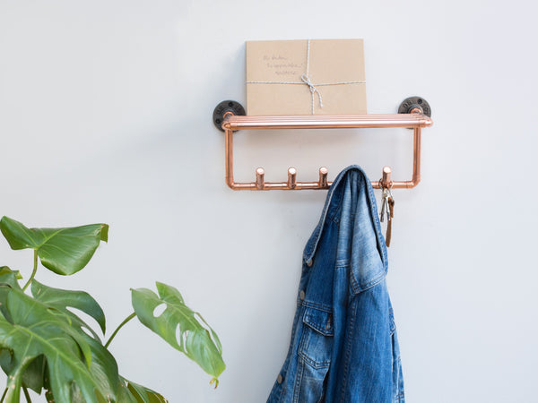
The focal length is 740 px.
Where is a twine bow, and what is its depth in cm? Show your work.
Position in the image: (312, 90)
Edges: (305, 74), (319, 107)
Span in pixels = sqrt((319 - 305)^2 + (107 - 74)^2) = 36 px
Physical span: about 7.4 cm
Depth = focal length * physical span / span in pixels = 740 * 7.4 / 36 = 152.1 cm
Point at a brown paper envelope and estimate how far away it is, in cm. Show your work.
Position in the image: (318, 71)
Edges: (247, 77), (363, 76)
Span in pixels = sqrt((363 - 247)^2 + (77 - 76)^2) = 116 px
Physical span: about 24.3 cm
Depth = focal length * physical span / span in pixels = 740 * 24.3 / 116 = 155.0 cm
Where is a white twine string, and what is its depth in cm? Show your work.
Position in the image: (308, 81)
Edges: (247, 81), (364, 82)
Span in pixels = sqrt((364 - 247)^2 + (82 - 81)^2) = 117 px
Physical span: about 24.5 cm
Depth = focal length * physical span / span in pixels = 740 * 24.5 / 117 = 155.0 cm
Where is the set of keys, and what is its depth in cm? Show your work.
Position in the image: (387, 211)
Edges: (386, 187), (387, 246)
Span in pixels = sqrt((387 - 386)^2 + (246 - 187)^2) = 59 px
Physical span: about 12.5 cm
Depth = focal length * physical span / span in pixels = 740 * 12.5 / 59 = 156.8 cm
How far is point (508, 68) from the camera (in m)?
1.607
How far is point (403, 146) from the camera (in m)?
1.619
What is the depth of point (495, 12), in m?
1.598
